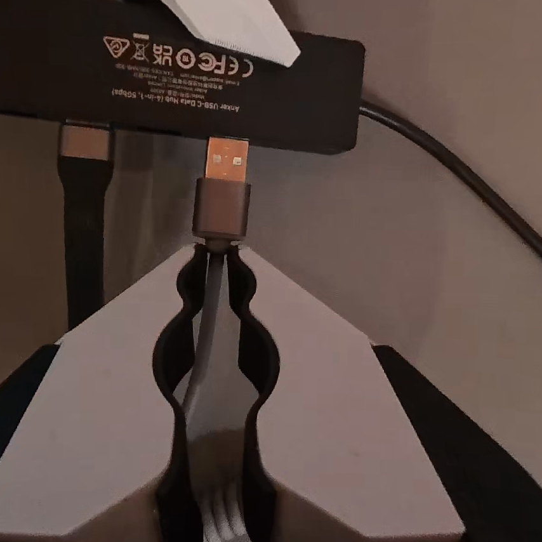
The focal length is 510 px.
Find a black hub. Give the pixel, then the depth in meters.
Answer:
(71, 54), 0.131 meters

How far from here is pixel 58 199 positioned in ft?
0.618

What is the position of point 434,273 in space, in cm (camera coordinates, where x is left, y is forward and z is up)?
(-5.3, 18.0, -0.2)

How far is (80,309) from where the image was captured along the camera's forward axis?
0.489 feet

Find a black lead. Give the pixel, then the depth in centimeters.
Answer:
(533, 245), 17.5 centimeters

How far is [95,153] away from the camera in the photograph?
13.5cm

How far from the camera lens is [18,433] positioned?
0.241 feet

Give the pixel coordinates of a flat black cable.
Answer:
[84, 212]

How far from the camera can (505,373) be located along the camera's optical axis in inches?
7.02

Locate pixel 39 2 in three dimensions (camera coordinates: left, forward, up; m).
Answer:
(0.060, 0.129, 0.068)

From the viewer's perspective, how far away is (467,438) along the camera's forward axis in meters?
0.080

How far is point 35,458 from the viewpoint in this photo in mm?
70

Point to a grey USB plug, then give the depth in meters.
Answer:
[223,207], 0.149 meters

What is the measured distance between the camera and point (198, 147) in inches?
7.29
